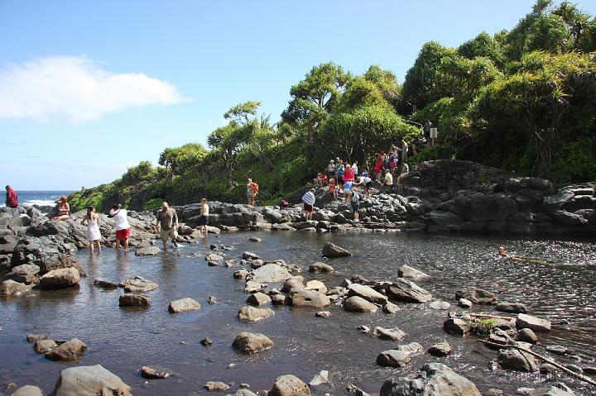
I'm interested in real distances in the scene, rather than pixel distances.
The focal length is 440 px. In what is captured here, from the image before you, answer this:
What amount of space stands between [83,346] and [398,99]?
52.6 meters

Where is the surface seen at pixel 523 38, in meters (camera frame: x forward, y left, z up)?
(44.66, -22.69, 16.07)

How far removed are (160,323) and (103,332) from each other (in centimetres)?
135

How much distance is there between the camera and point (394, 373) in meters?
8.55

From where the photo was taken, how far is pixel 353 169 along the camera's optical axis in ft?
133

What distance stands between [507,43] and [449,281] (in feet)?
153

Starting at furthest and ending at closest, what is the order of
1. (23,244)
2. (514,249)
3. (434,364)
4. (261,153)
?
(261,153) > (514,249) > (23,244) > (434,364)

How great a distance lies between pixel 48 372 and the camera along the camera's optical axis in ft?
27.9

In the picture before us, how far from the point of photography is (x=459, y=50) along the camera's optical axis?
52281mm

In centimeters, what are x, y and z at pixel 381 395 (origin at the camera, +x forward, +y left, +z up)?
(739, -139, -330)

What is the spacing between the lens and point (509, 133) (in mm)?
38188

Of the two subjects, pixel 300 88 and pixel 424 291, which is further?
pixel 300 88

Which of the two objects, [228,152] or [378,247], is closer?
[378,247]

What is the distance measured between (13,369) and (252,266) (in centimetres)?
1082

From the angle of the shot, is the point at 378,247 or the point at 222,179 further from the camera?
the point at 222,179

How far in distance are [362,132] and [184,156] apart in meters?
37.5

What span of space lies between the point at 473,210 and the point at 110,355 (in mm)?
28001

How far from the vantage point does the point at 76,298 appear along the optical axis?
13922 mm

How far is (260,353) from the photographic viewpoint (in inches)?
376

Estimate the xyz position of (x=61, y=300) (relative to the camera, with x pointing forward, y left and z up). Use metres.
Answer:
(13.62, 7.25, -3.15)

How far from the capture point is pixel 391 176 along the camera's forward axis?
123ft

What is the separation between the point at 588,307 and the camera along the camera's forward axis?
12.9m

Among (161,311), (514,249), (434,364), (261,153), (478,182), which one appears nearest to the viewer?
(434,364)
